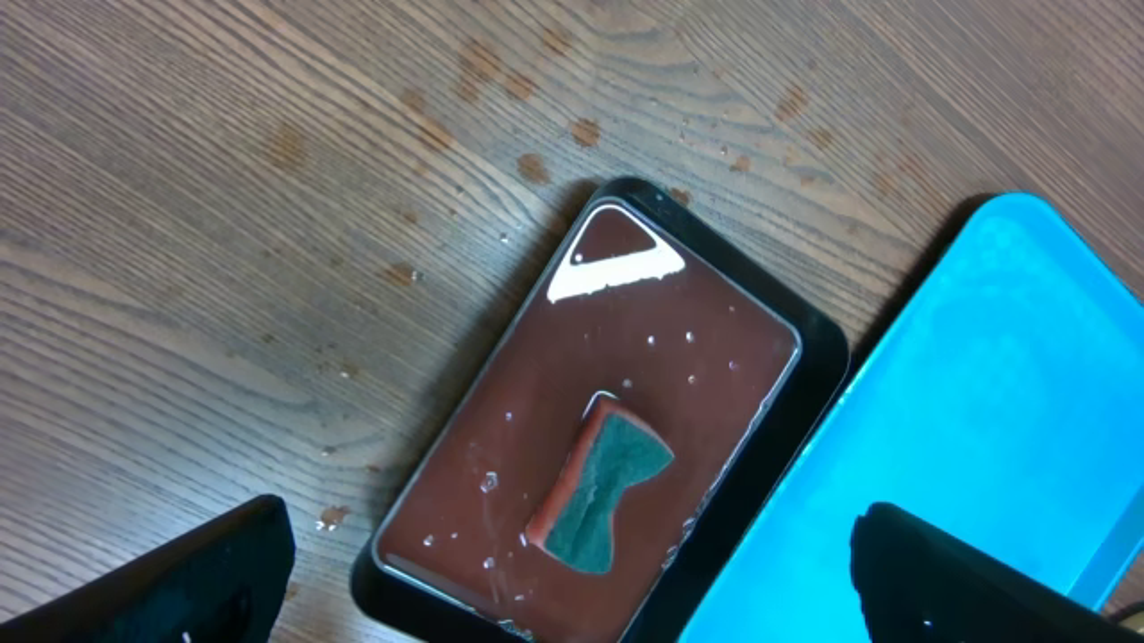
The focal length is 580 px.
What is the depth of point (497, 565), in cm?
34.6
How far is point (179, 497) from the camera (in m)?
0.305
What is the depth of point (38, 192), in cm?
27.7
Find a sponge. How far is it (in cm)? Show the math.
Position in the image: (621, 454)
Edge pixels: (559, 559), (638, 420)
Size in the image = sqrt((638 - 559)^2 + (559 - 420)^2) = 160 px
Actual size: about 9.5 cm
Distance from the camera = focal length * actual size / size in the image = 580 * 9.5 / 160 = 34.4 cm
